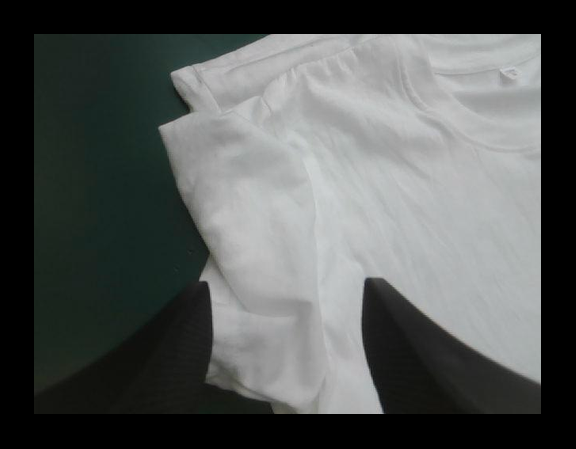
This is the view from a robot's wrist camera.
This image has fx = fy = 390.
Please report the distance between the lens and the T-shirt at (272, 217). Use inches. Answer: 9.1 inches.
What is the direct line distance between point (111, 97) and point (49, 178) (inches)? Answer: 2.8 inches.
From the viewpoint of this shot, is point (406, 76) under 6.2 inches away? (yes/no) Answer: No.
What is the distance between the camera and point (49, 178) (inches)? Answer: 10.1 inches.
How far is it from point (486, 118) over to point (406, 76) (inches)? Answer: 2.6 inches.
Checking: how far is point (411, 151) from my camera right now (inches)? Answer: 11.0 inches.
